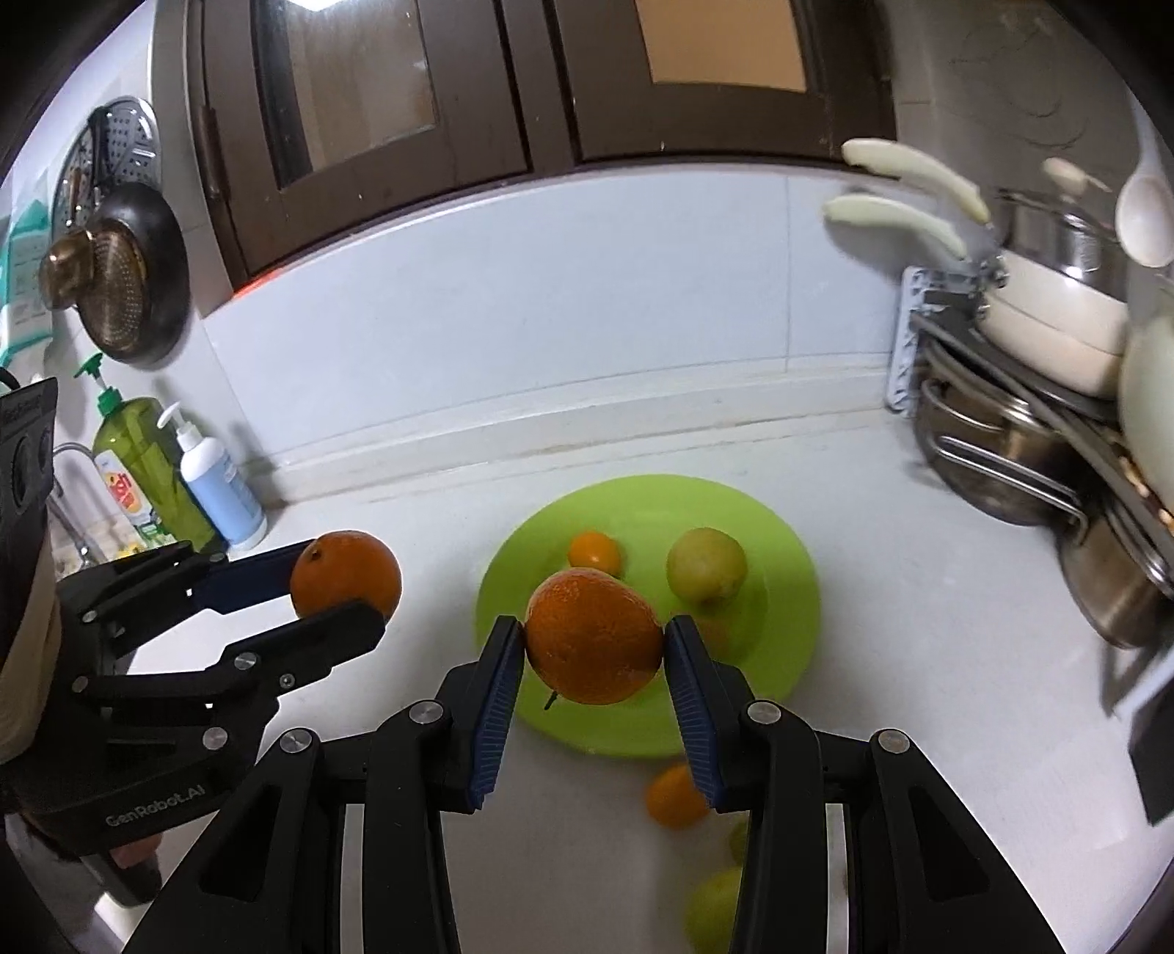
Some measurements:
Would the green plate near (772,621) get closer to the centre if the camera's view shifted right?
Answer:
yes
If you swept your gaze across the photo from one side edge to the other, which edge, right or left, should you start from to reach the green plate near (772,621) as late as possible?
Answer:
left
